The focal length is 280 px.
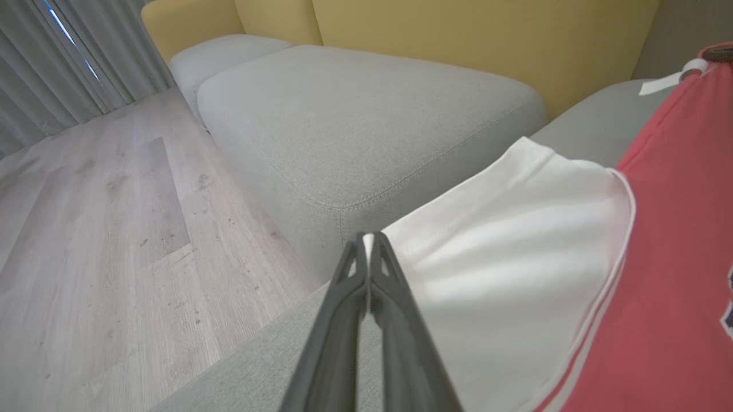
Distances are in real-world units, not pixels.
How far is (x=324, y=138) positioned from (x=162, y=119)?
6.780 ft

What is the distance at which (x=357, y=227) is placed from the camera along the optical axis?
0.401 metres

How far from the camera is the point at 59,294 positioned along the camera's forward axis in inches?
33.56

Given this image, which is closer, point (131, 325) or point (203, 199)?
point (131, 325)

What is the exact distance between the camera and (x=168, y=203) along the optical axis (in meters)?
1.126

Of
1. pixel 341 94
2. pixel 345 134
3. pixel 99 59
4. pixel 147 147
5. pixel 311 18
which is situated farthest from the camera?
pixel 99 59

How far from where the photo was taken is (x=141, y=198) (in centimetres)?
119.3

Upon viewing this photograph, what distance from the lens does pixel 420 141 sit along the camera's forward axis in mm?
455

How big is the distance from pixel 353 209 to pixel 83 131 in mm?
2949

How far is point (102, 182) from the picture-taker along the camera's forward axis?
1.385 m

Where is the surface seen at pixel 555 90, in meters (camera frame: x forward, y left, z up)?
(0.588, -0.406, 0.275)

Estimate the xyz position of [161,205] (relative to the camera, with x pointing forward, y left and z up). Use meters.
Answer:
(1.123, 0.838, 0.051)

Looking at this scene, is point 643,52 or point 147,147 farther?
point 147,147

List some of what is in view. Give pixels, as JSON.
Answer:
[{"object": "white shoulder panel", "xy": [515, 275]}]

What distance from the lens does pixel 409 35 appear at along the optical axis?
82.7 centimetres

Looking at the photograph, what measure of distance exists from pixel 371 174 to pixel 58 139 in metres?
3.141

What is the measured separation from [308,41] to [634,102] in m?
1.325

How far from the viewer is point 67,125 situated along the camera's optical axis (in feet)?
7.690
